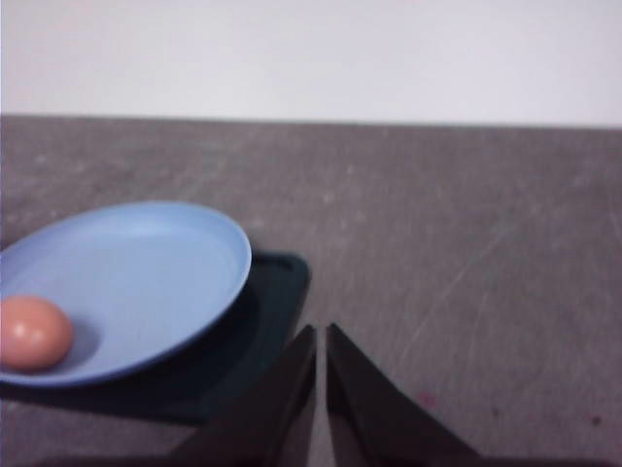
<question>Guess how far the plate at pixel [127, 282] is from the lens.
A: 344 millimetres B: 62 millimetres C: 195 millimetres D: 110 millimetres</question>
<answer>A</answer>
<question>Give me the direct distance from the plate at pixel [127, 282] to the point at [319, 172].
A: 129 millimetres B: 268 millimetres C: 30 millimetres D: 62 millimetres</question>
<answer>B</answer>
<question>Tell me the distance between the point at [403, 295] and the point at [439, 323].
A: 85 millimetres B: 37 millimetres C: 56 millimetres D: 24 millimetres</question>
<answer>B</answer>
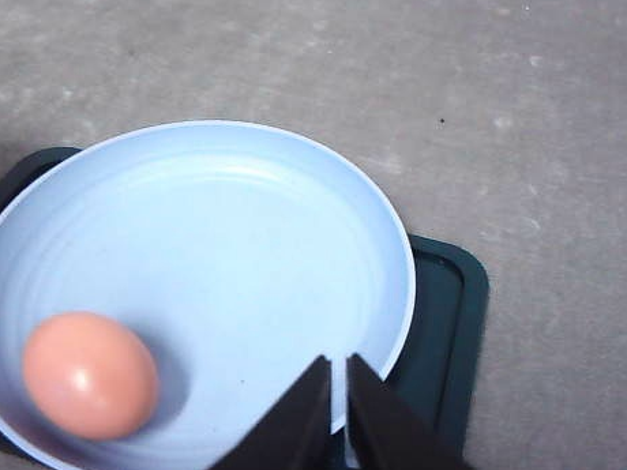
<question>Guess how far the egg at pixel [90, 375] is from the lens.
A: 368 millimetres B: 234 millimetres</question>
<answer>B</answer>
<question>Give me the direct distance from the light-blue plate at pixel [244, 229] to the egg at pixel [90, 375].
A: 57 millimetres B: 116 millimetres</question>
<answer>B</answer>
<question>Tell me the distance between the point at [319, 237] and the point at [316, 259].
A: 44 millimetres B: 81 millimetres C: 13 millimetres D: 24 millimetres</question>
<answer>C</answer>
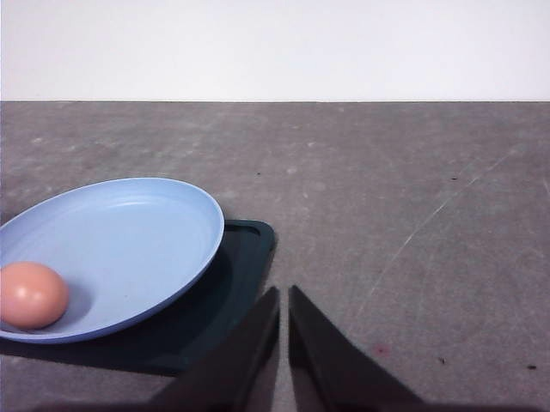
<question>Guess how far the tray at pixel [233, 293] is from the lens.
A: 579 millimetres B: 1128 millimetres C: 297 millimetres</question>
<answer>C</answer>
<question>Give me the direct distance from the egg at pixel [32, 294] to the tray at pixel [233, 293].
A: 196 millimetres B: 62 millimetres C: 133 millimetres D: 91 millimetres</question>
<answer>C</answer>
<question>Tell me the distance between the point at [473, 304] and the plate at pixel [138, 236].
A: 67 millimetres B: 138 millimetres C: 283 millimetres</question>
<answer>C</answer>
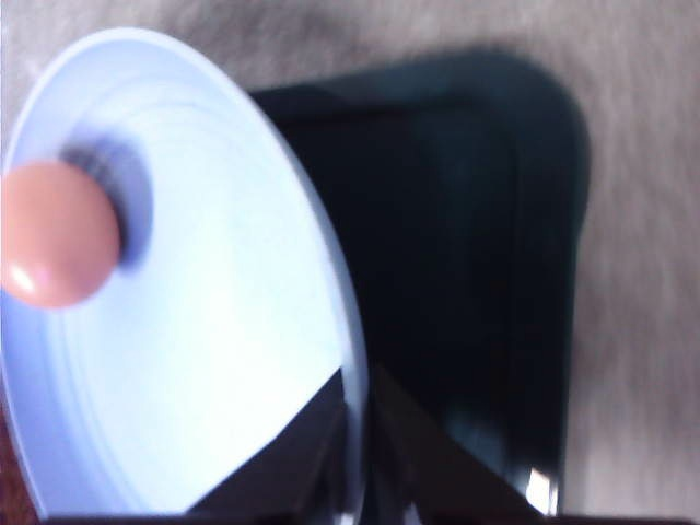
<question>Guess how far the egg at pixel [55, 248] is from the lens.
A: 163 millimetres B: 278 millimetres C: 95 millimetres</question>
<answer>A</answer>
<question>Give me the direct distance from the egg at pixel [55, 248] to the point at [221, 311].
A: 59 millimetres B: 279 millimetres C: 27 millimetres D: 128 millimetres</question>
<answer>A</answer>
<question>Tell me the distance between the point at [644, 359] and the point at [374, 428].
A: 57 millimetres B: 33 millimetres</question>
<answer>A</answer>
